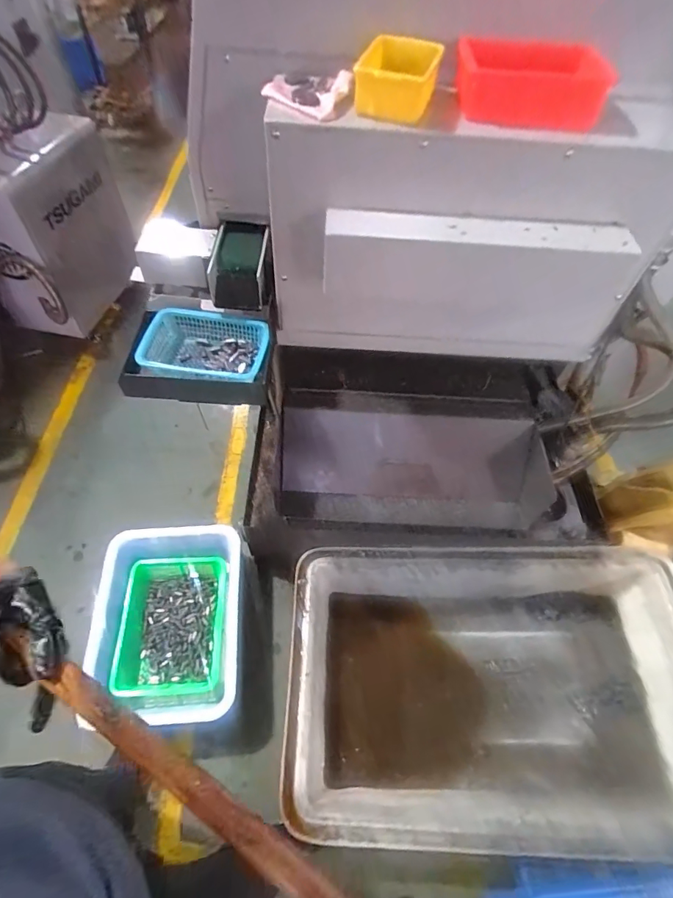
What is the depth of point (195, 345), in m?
0.860
